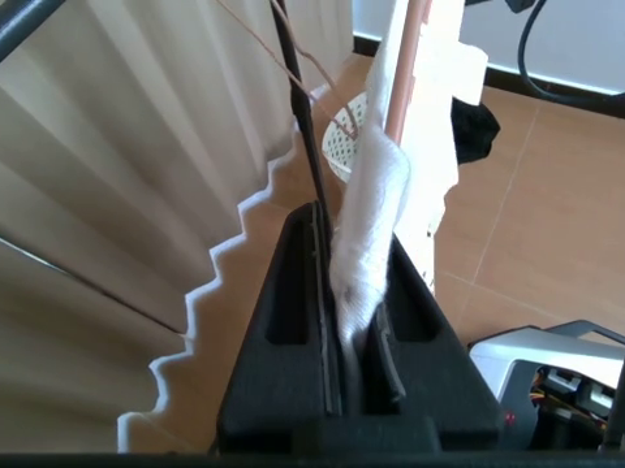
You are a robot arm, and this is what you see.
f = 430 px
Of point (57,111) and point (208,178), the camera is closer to point (57,111).
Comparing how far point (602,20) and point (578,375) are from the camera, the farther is point (602,20).
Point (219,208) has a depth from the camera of 1.33 metres.
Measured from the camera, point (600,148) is 1.49 metres away.
